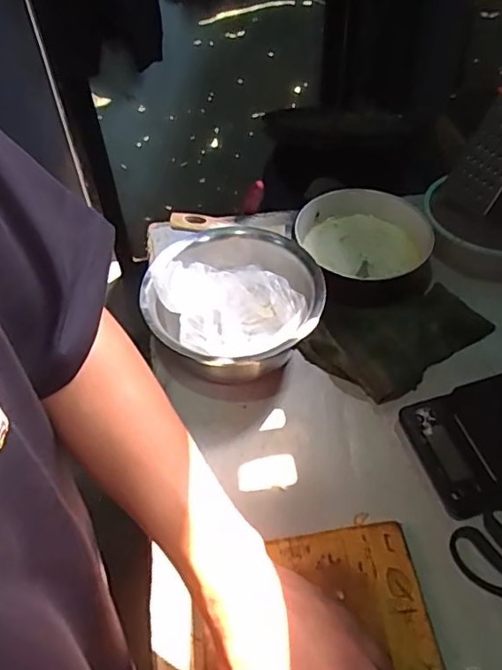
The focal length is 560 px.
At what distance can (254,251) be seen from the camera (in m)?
0.75

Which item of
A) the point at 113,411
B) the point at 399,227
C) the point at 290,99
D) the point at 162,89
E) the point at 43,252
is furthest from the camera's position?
the point at 290,99

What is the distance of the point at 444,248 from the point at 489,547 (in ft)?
1.32

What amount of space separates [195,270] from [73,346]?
1.139 feet

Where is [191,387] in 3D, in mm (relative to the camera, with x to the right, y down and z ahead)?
(-72, 61, 699)

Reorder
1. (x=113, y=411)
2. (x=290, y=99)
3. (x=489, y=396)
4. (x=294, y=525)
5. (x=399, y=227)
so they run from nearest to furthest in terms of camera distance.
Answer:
(x=113, y=411) < (x=294, y=525) < (x=489, y=396) < (x=399, y=227) < (x=290, y=99)

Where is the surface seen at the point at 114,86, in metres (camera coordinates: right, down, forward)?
(-0.411, -0.747, 1.614)

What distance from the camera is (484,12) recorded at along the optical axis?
1699 mm

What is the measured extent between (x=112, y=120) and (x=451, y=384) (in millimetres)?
1457

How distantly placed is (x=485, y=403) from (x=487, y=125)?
415 mm

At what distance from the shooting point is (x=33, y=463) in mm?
366

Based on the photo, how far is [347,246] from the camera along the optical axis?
2.633 ft

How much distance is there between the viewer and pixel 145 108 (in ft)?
5.54

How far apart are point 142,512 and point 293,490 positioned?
9.04 inches

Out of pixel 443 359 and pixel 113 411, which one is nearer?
pixel 113 411

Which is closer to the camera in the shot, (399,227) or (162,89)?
(399,227)

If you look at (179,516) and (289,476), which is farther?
(289,476)

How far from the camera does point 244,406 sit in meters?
0.69

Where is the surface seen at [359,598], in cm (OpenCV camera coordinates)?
(9.9, 23.6, 53.9)

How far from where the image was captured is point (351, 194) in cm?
81.8

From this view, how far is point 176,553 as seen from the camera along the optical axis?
1.404ft

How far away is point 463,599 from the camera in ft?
1.79

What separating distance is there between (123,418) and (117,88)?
4.802 feet
